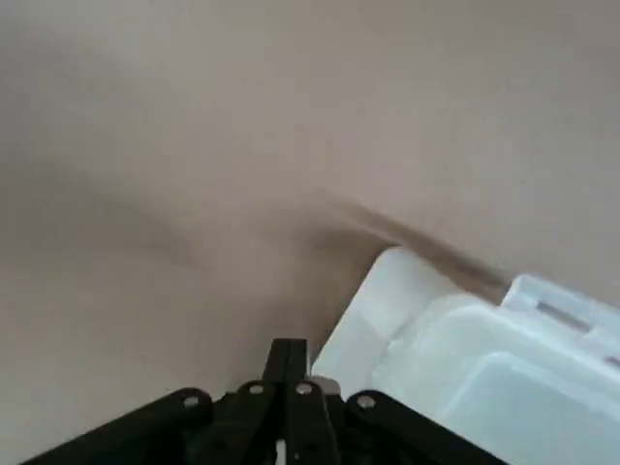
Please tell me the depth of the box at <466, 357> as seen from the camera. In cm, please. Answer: 16.2 cm
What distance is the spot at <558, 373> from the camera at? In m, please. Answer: 0.169 m
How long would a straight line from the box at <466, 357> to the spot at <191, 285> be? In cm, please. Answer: 19.9 cm
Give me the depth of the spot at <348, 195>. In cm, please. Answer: 27.3 cm
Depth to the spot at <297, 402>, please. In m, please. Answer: 0.102 m
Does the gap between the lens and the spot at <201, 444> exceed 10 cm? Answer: no
